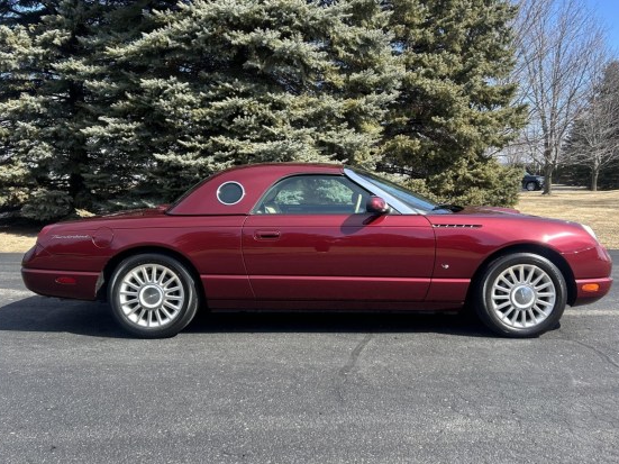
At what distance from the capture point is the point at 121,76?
12.2m

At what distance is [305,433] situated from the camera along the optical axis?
2852 mm

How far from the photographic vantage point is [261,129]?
36.7 feet

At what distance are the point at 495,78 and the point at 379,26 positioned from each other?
653 centimetres

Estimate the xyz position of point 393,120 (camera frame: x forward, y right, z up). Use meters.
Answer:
(15.12, 2.45, 3.23)

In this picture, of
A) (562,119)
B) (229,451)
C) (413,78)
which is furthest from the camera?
(562,119)

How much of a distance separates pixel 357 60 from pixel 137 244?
10.1 m

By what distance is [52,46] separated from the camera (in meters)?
13.1

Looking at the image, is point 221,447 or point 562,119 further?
point 562,119

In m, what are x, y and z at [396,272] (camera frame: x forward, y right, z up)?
(4.32, 0.72, -0.34)

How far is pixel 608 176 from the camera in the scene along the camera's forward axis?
165ft

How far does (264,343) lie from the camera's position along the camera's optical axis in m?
4.34

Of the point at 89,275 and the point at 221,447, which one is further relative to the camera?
the point at 89,275

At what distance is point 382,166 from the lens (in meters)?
16.0

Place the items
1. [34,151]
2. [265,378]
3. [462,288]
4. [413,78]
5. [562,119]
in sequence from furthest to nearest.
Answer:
[562,119]
[413,78]
[34,151]
[462,288]
[265,378]

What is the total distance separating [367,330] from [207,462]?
7.51 feet

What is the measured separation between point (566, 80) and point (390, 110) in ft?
65.8

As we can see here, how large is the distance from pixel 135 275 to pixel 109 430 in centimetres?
179

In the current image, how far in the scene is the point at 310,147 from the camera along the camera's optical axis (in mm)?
11203

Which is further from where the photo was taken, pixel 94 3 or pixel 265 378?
pixel 94 3

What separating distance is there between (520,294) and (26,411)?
145 inches

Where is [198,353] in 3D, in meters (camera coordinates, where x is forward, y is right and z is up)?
(4.12, -0.88, -0.96)

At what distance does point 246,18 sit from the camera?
35.5ft
